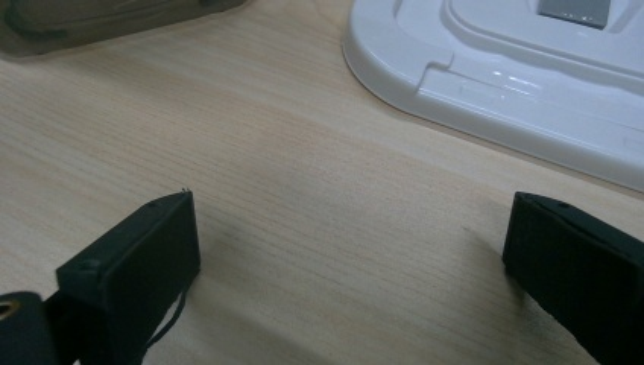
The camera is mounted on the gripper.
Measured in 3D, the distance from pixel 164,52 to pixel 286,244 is 0.102 m.
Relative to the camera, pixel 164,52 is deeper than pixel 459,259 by 0.042 m.
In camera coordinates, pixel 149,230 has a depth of 0.063 m.
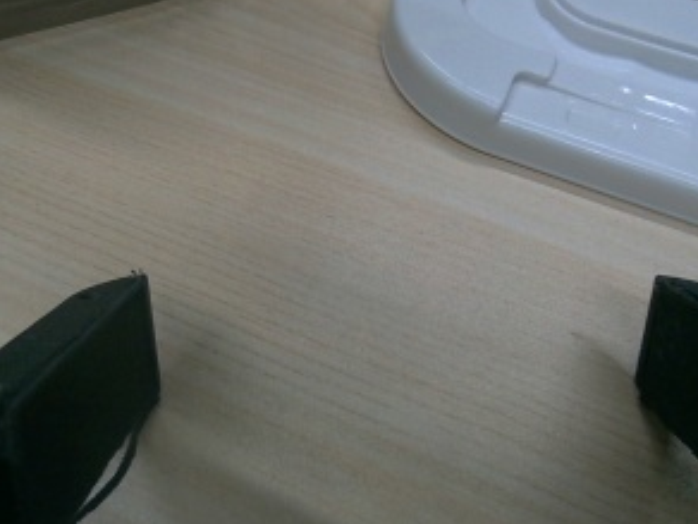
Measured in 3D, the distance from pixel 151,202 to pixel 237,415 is 0.054 m.
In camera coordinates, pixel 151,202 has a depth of 0.119 m.
